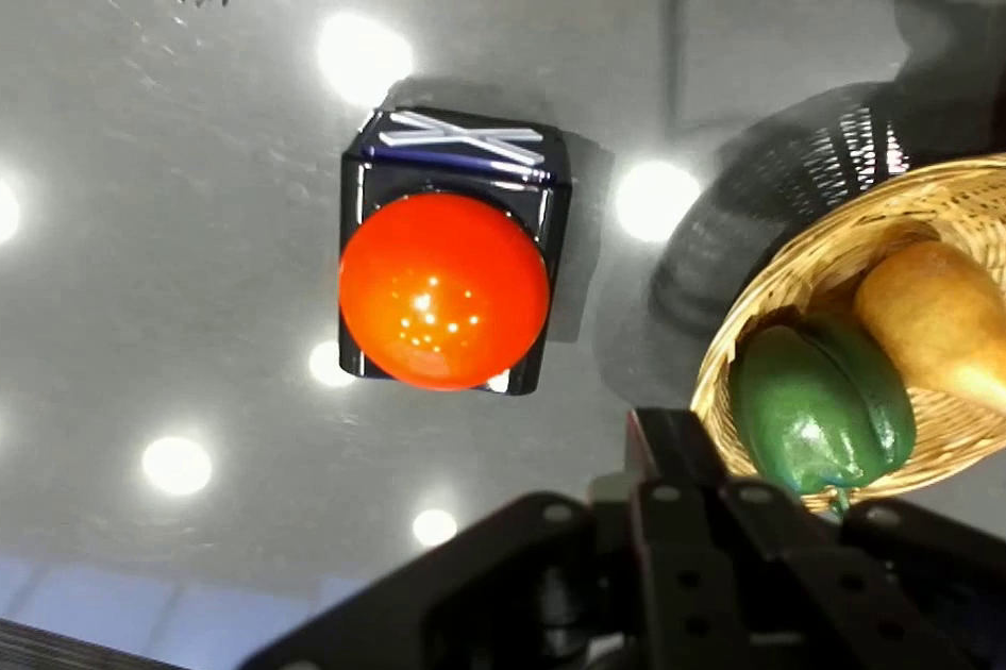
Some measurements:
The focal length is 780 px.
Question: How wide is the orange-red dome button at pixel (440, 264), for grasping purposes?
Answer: roughly 9cm

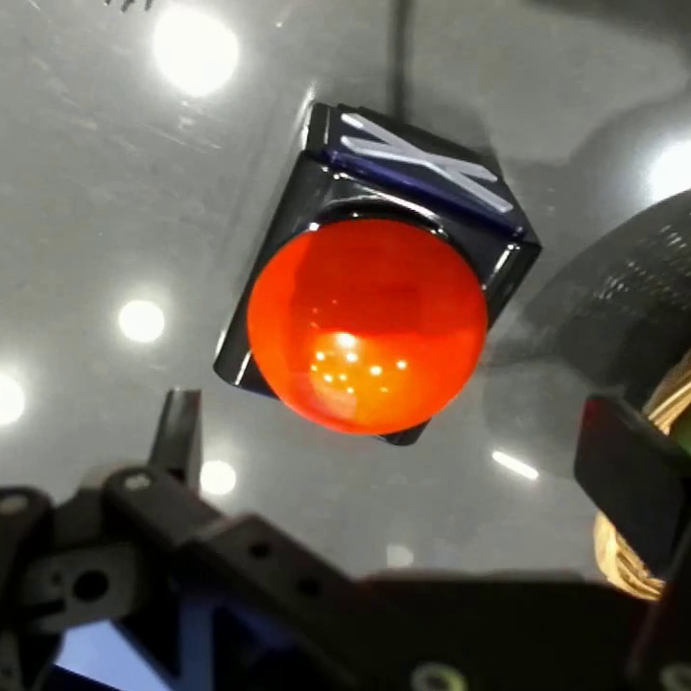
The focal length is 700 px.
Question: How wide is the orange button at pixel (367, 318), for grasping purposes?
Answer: roughly 9cm

